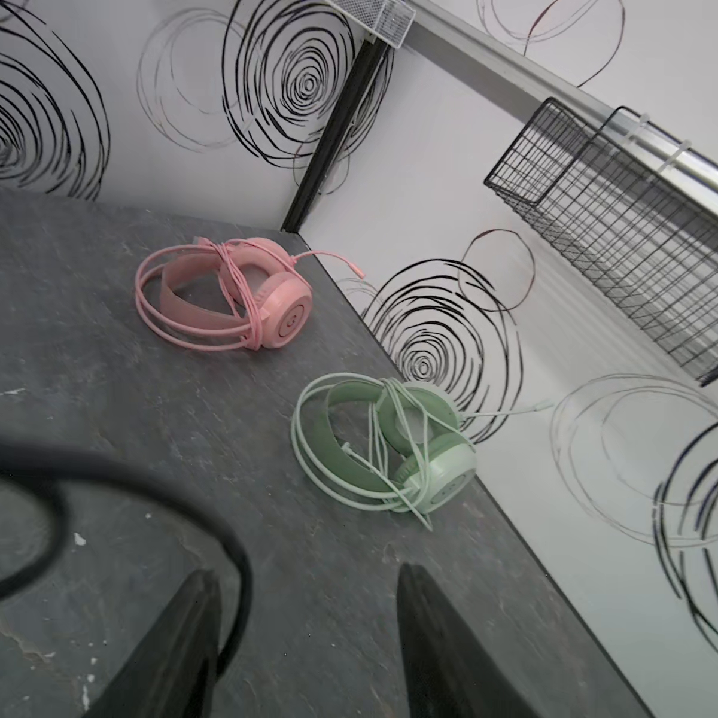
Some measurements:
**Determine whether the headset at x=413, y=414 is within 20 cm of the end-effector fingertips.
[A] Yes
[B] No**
B

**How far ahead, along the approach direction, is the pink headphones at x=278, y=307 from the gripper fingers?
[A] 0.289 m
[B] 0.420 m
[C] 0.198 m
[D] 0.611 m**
B

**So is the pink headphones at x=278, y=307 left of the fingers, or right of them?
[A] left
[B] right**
A

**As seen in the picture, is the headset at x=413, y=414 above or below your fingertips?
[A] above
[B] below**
A

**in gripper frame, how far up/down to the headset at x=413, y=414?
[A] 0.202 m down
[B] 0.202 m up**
A

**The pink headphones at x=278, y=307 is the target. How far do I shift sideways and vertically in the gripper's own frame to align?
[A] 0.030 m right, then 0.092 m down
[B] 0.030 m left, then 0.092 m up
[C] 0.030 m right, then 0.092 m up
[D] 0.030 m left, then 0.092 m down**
D

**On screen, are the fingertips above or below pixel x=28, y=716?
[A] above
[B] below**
A

